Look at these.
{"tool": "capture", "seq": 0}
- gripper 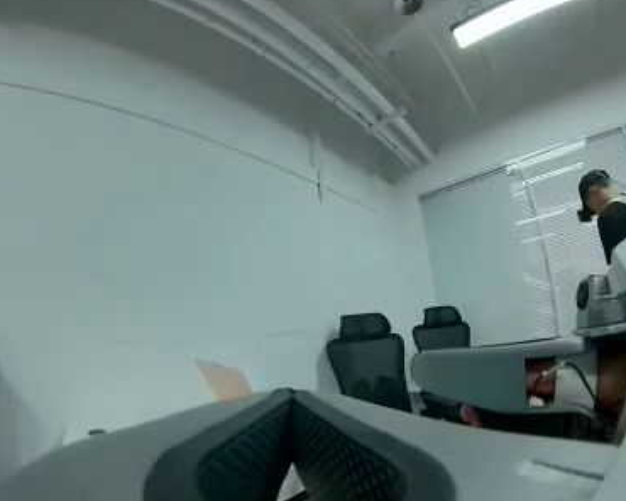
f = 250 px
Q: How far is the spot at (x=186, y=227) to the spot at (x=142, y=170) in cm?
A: 35 cm
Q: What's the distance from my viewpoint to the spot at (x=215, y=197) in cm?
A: 130 cm
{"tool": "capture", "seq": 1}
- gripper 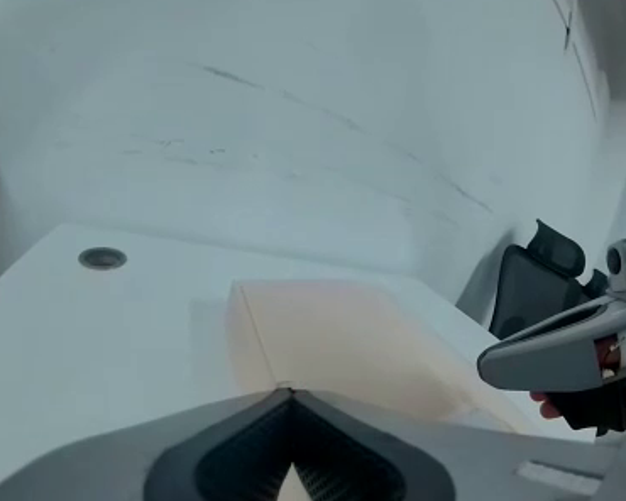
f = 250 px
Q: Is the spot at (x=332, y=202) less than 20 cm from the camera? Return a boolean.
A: False
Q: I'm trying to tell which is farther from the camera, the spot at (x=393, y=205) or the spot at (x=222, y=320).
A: The spot at (x=393, y=205)
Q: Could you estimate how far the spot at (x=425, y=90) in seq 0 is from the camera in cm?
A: 295 cm
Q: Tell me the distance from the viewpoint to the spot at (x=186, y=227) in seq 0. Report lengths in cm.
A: 114 cm
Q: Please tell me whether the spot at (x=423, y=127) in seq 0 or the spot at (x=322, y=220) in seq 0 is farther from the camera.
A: The spot at (x=423, y=127) in seq 0
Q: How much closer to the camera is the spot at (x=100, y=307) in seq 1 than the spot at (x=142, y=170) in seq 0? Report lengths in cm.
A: 82 cm
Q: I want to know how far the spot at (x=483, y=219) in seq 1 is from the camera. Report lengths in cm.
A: 86 cm
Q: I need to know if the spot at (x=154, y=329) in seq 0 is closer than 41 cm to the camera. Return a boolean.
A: False
